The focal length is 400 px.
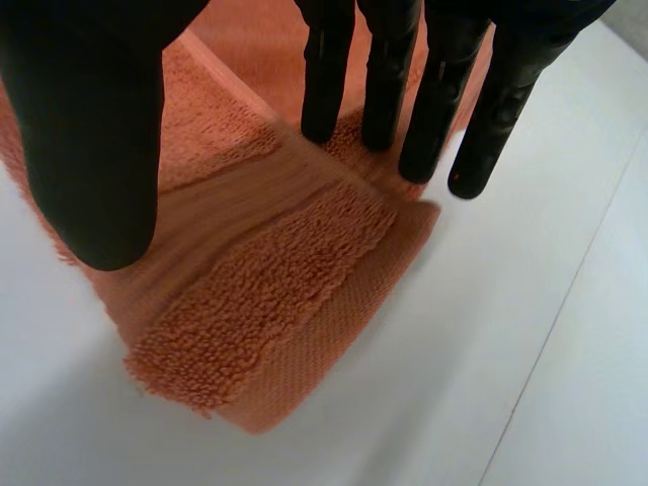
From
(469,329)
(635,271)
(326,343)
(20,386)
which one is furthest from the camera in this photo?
(635,271)

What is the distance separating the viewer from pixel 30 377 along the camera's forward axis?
0.402ft

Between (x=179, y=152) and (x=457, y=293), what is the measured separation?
0.145 metres

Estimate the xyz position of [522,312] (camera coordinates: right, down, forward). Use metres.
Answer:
(0.107, 0.038, 0.210)

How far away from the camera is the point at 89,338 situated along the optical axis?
13.3 cm

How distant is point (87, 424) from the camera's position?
122 millimetres

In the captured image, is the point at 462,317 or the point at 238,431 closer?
the point at 238,431

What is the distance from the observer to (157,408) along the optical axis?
131mm

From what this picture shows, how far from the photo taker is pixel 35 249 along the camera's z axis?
0.140 metres

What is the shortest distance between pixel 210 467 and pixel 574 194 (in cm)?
28.4

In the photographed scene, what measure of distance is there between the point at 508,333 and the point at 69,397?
0.189 meters

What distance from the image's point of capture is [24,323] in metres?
0.128

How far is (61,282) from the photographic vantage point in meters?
0.138

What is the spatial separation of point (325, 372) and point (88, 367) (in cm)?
8.2

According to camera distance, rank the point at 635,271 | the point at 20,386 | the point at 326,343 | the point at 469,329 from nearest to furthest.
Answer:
the point at 20,386
the point at 326,343
the point at 469,329
the point at 635,271

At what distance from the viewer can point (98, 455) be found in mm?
120

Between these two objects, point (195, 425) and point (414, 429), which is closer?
point (195, 425)

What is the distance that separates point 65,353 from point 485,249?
0.656ft

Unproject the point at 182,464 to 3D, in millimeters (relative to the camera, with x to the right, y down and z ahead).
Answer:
(-44, 72, 126)

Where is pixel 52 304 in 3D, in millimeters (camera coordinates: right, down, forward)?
(-91, 22, 134)

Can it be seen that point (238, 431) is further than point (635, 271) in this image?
No

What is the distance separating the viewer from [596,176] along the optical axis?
303mm
